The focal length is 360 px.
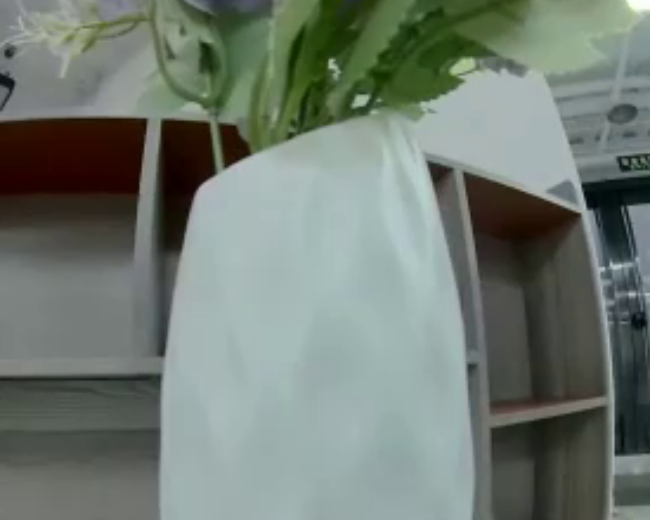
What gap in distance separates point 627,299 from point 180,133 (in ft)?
11.28

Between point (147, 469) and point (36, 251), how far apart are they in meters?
0.27

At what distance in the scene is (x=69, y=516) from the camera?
0.805 feet

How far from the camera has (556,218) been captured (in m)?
0.50

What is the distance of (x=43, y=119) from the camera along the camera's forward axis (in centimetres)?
25.7

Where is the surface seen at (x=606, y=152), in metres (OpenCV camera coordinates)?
(2.036, -0.897, 2.347)

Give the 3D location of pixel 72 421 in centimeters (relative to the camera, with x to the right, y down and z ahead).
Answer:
(-25.4, 14.8, 28.0)

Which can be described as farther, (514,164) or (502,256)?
(514,164)

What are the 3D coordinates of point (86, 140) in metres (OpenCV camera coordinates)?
(-0.211, -0.119, 0.294)

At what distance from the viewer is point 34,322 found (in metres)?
0.31

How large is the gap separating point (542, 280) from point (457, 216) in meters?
0.27

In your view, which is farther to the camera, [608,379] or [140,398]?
[608,379]

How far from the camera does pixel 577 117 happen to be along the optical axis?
221.3 centimetres

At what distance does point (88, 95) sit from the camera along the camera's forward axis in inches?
74.50

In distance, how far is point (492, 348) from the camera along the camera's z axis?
1.656 feet

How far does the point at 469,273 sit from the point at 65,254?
1.408ft

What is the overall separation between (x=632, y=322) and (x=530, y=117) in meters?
2.83

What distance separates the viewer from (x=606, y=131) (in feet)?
7.42

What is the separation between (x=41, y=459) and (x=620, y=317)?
11.580ft

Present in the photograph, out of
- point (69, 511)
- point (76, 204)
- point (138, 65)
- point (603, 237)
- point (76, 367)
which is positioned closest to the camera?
point (76, 367)

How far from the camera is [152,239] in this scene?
0.27 meters

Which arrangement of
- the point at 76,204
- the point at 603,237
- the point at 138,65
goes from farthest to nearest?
the point at 603,237, the point at 138,65, the point at 76,204

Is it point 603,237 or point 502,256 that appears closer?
point 502,256
